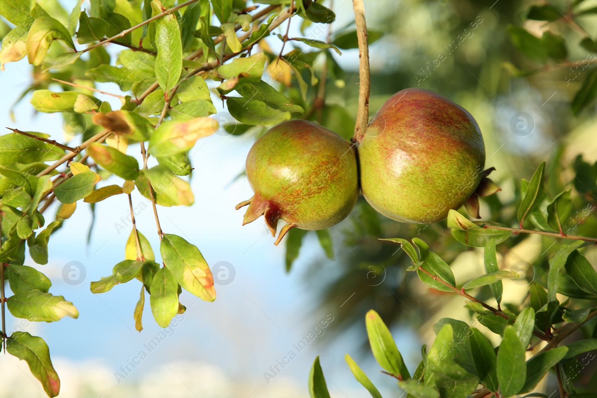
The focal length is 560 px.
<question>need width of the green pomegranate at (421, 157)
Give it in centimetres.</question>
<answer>roughly 8.2 centimetres</answer>
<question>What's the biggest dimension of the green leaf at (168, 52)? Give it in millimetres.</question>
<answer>roughly 44 millimetres</answer>
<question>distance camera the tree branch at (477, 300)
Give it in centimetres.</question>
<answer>roughly 33.8 centimetres</answer>
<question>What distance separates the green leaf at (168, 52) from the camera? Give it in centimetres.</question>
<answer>roughly 31.2 centimetres</answer>
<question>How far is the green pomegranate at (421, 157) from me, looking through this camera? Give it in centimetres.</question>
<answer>roughly 35.8 centimetres</answer>
